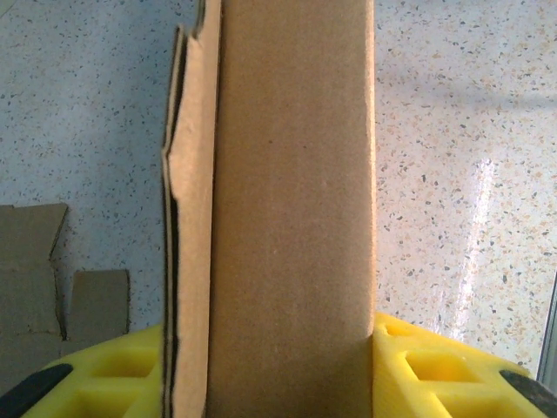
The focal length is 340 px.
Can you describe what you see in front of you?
A long piece of brown cardboard, possibly a box, runs up the middle of the view between two yellow gripper fingers. Below it is a pale speckled surface with a bright streak of reflected light on the right. More flat brown cardboard lies at the lower left.

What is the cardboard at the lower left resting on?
It is on a pale speckled surface.

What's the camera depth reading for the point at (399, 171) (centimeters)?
About 24.4 cm from the camera.

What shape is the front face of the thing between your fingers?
It is a long, narrow rectangle.

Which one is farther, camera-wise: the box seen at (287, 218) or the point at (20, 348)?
The point at (20, 348) is deeper.

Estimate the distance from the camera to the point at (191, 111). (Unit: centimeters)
I'd say 6.2 cm.

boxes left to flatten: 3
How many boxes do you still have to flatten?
3 boxes

